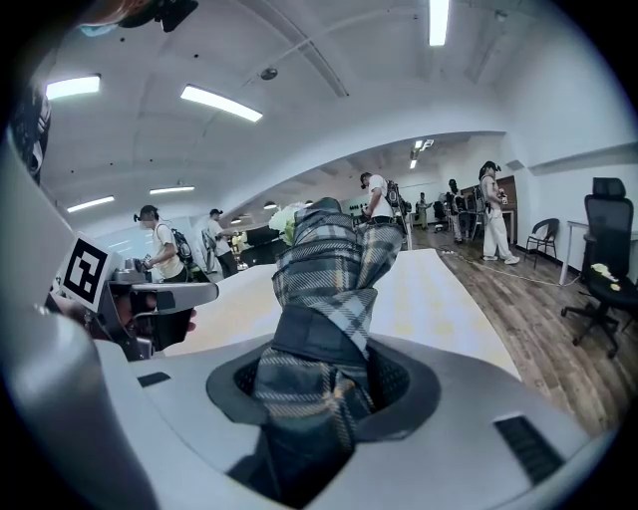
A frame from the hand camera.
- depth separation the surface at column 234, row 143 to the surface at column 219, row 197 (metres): 1.51
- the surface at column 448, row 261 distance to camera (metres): 2.26
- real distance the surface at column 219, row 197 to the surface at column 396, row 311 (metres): 6.32
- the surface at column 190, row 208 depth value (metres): 4.09
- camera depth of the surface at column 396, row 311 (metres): 0.30
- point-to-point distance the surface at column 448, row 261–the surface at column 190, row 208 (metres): 7.22
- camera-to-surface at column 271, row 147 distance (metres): 3.21
